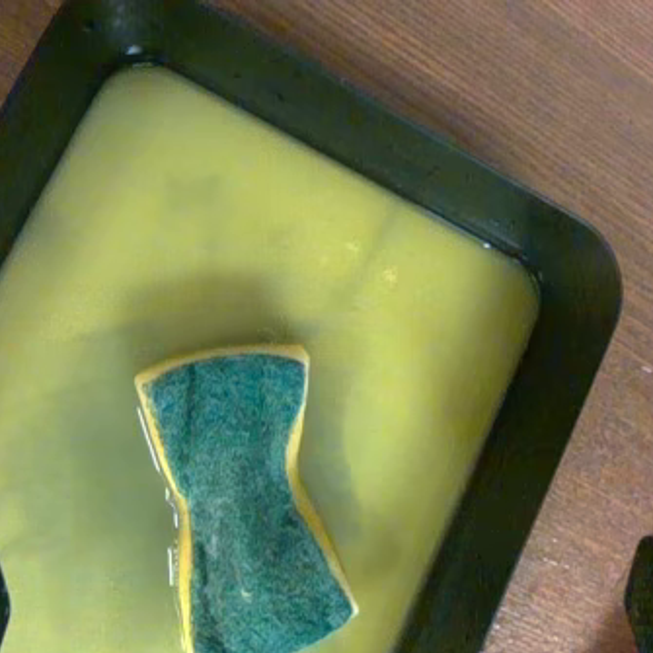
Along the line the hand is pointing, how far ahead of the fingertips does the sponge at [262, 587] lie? 6.5 cm.
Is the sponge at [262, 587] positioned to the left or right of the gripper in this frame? Left.
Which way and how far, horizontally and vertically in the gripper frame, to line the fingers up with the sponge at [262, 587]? Left by 1.7 cm, then down by 7.0 cm.
